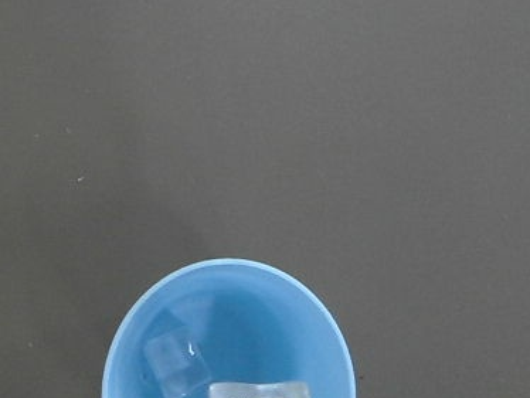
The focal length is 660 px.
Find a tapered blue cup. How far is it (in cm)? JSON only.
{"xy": [252, 320], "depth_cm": 26.4}
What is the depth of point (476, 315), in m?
0.291
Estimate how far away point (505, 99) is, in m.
0.320
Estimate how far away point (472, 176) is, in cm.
30.8
